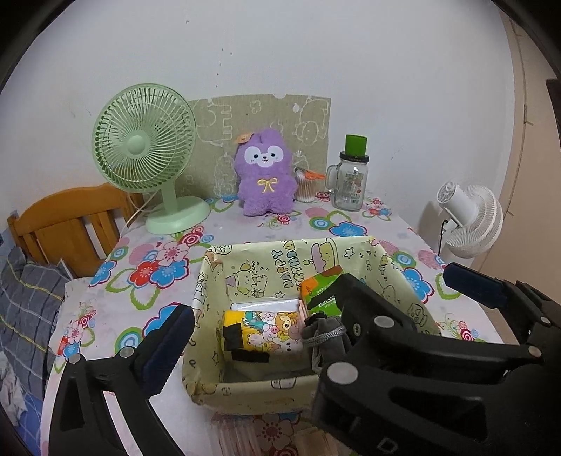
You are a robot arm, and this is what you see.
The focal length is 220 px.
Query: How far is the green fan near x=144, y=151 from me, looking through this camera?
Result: 28.9 cm
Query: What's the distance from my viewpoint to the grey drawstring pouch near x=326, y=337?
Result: 15.4 cm
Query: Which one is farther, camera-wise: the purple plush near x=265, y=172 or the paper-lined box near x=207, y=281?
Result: the purple plush
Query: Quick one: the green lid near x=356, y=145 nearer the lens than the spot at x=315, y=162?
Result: yes
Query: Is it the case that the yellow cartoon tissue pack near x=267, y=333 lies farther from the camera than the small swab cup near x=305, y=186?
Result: no
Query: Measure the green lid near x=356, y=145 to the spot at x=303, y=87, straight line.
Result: 21.9 cm
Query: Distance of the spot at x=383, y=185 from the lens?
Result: 64.6 cm
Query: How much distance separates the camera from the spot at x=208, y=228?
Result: 44.7 cm
